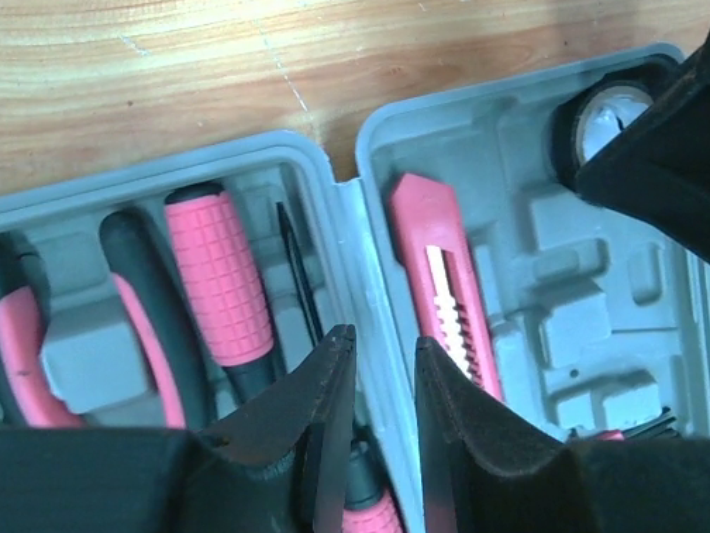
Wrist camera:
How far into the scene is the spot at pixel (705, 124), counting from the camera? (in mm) About 122 mm from the camera.
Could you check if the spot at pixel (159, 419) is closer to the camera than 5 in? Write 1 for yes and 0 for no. 0
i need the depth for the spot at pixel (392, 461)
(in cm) It's about 18.8 cm away.
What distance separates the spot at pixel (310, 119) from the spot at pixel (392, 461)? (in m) Around 0.120 m, point to point.
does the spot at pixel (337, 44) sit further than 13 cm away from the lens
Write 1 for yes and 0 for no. 1
